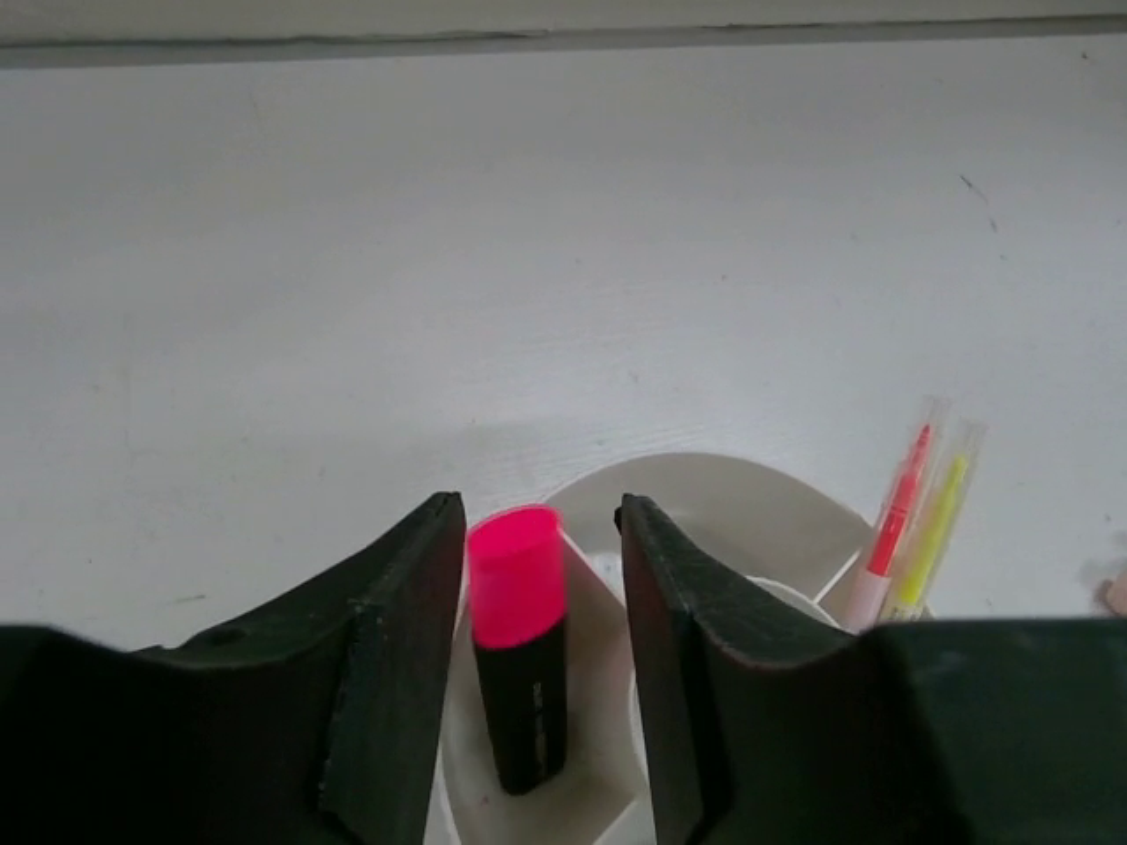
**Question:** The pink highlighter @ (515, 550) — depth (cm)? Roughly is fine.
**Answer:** 17 centimeters.

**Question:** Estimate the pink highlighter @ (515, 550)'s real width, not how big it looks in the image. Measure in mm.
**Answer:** 24 millimeters.

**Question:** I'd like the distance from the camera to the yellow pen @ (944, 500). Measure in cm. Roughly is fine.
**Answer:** 19 centimeters.

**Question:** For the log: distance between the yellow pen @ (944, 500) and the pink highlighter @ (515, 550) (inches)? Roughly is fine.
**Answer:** 5 inches.

